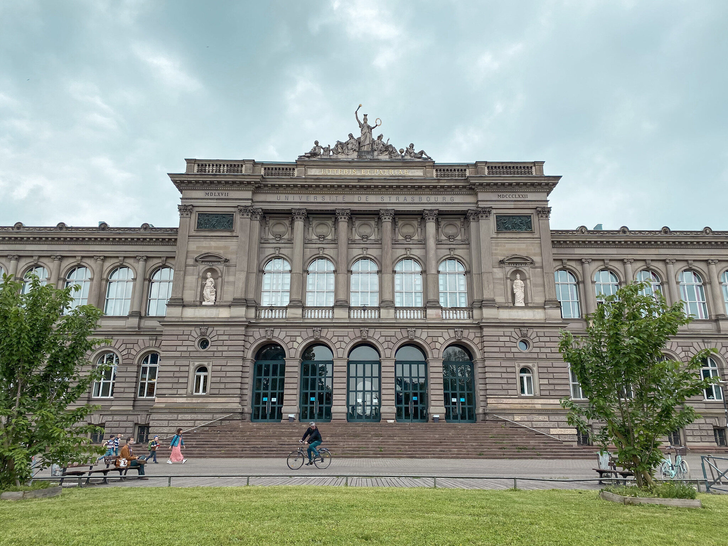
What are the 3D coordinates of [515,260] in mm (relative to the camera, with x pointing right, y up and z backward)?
(11653, 995, -41438)

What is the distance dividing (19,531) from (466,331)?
33.1 m

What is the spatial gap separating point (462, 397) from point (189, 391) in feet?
65.0

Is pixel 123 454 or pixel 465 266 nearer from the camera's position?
pixel 123 454

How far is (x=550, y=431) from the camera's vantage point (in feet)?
123

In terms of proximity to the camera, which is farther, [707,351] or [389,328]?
[389,328]

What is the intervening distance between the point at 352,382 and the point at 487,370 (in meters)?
10.00

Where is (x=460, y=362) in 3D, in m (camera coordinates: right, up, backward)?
(7.28, -6.77, -40.78)

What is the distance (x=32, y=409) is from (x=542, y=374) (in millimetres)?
32584

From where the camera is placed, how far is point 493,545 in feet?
32.2

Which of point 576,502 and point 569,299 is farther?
point 569,299

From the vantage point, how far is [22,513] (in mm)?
12367

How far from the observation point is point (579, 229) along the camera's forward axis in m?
46.7

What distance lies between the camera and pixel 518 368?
39.2 meters

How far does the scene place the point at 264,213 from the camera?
4338 cm

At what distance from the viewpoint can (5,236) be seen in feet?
152

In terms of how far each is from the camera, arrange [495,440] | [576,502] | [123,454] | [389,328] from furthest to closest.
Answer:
[389,328] > [495,440] > [123,454] > [576,502]

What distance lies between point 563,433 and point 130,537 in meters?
33.7

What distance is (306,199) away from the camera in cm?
4325

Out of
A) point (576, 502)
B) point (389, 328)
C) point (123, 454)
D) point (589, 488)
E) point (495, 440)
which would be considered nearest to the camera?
point (576, 502)

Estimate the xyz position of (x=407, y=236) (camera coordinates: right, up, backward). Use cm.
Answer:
(351, 297, -4356)

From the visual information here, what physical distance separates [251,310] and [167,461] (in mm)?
13081

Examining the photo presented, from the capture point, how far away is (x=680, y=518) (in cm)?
1221
